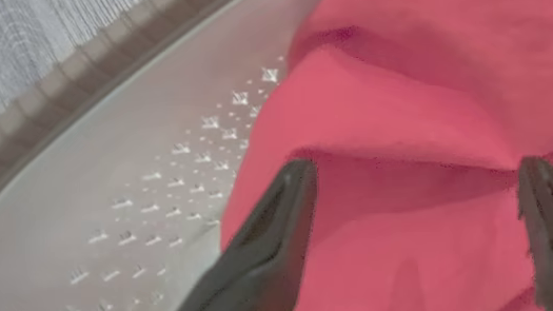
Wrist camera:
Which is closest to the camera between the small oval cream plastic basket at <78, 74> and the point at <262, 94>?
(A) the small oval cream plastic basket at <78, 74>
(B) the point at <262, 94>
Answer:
A
